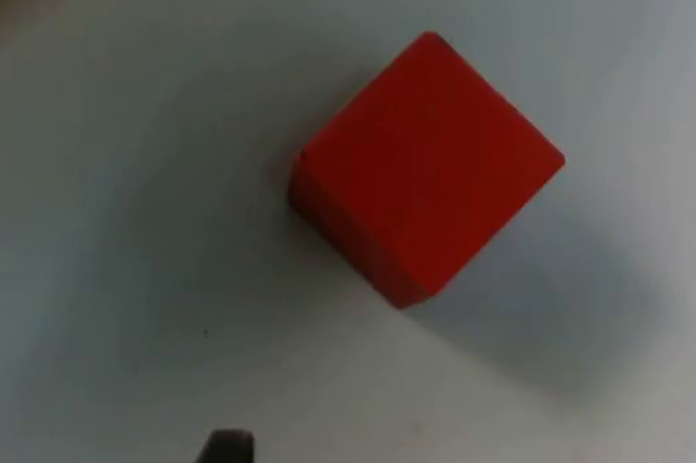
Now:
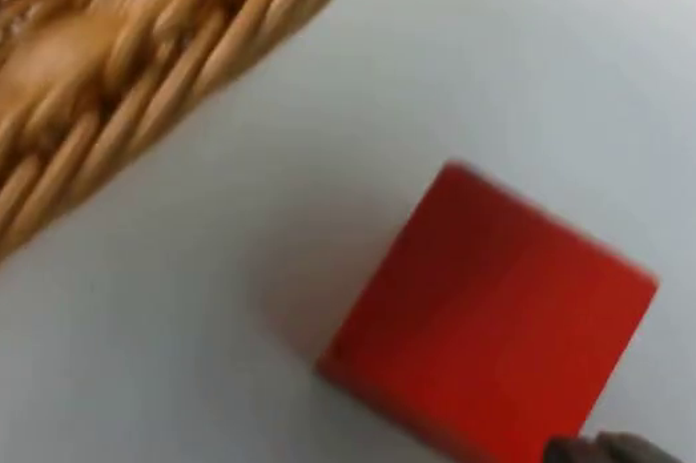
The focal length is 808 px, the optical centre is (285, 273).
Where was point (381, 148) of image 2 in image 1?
out of view
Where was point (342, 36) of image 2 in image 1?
out of view
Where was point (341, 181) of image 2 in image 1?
out of view
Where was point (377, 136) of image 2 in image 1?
out of view
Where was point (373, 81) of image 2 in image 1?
out of view
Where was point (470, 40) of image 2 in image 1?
out of view
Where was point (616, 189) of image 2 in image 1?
out of view
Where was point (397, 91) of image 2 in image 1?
out of view
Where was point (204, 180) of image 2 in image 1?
out of view
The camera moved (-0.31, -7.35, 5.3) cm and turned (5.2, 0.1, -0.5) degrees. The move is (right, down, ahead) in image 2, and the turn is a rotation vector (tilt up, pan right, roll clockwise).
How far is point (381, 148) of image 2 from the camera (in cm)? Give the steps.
Match in image 1: out of view, so can't triangulate
Estimated depth ≈ 22.0 cm
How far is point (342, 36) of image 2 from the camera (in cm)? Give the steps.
Match in image 1: out of view, so can't triangulate
Estimated depth ≈ 22.8 cm
